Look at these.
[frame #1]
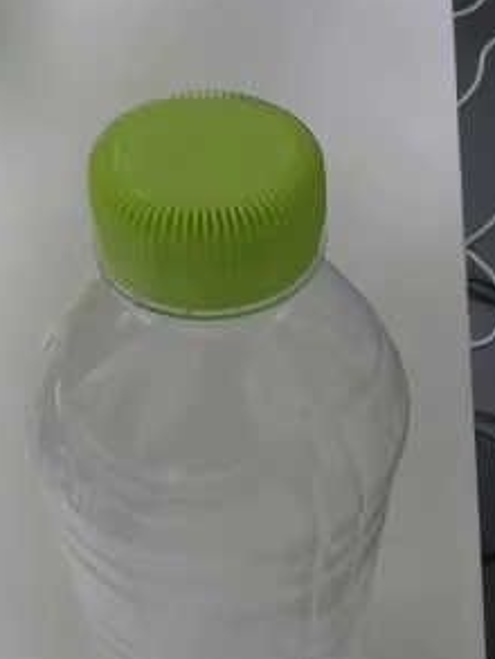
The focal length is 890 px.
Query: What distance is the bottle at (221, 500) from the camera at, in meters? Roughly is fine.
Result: 0.13
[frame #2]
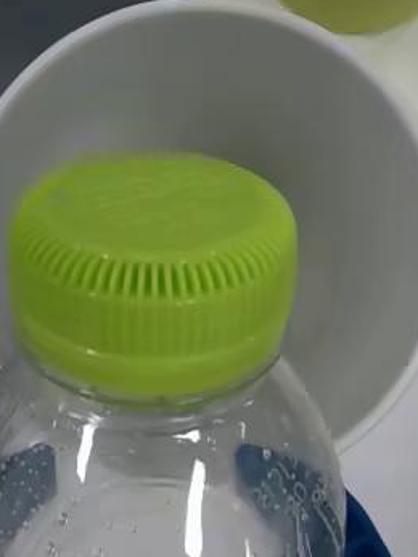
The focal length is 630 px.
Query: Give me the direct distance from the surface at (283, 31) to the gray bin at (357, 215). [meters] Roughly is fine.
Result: 0.11
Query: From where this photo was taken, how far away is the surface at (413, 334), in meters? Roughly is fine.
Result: 0.27
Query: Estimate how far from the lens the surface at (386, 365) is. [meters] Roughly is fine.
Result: 0.28
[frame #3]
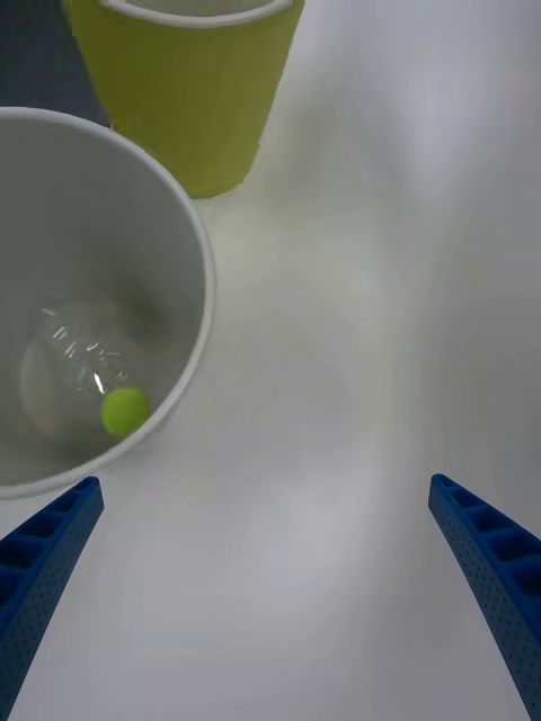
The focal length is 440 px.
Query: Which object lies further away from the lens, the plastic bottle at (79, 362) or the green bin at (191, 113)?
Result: plastic bottle
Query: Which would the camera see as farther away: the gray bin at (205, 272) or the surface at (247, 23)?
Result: surface at (247, 23)
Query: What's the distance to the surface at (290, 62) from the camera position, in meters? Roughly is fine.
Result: 0.56
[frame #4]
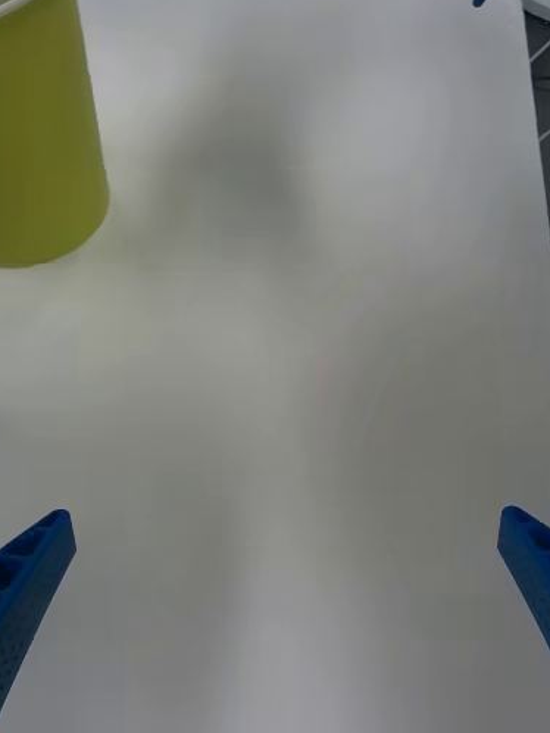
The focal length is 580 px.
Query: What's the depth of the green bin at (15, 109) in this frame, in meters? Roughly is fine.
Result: 0.39
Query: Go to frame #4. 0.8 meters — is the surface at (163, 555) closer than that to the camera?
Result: yes
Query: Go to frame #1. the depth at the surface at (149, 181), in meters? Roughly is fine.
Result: 0.11
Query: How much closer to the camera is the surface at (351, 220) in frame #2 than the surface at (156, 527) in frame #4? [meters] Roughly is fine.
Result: 0.07
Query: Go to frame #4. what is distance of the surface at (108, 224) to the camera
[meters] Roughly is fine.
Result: 0.56
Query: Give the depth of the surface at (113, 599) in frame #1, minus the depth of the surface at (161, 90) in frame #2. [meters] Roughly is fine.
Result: -0.19
